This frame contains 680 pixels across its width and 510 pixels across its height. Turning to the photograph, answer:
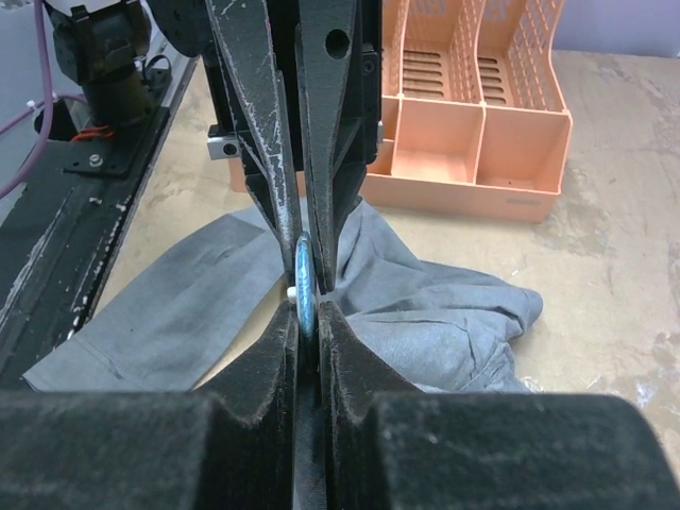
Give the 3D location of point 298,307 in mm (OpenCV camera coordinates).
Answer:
(-12, 15, 131)

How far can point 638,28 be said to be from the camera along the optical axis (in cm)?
72.9

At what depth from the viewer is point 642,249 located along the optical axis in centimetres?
47.4

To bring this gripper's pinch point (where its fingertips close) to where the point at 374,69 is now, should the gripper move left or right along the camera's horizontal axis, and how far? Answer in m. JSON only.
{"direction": "right", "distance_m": 0.023}

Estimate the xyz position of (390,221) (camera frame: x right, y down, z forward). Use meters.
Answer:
(0.050, -0.034, 0.472)

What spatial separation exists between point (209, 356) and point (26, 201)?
26.6 centimetres

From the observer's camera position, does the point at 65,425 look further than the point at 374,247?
No

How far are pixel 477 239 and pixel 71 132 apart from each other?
1.517ft

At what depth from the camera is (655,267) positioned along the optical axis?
0.461 m

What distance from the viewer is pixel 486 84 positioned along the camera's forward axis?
24.69 inches

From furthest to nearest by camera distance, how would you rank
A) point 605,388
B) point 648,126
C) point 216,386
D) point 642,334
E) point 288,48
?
point 648,126 > point 642,334 > point 605,388 > point 288,48 > point 216,386

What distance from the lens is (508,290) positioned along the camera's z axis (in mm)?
393

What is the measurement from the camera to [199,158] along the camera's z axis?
51.0 cm

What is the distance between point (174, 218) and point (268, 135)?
0.336 metres

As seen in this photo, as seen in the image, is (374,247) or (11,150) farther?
(11,150)

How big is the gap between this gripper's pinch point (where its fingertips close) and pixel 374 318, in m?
0.233

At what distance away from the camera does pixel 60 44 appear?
1.368 ft

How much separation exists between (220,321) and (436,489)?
0.358 meters

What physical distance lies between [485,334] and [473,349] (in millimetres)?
17

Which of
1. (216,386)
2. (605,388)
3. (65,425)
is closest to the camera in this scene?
(65,425)

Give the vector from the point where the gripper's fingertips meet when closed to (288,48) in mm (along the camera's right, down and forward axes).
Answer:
(-8, -89, 10)

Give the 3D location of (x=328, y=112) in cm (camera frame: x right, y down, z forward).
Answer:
(-0.4, -4.7, 15.2)

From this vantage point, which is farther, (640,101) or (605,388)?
(640,101)

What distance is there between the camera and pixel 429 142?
19.13 inches

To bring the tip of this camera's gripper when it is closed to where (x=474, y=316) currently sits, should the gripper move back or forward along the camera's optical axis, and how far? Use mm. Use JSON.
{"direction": "forward", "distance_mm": 222}

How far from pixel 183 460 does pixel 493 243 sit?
463 millimetres

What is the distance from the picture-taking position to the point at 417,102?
17.72 inches
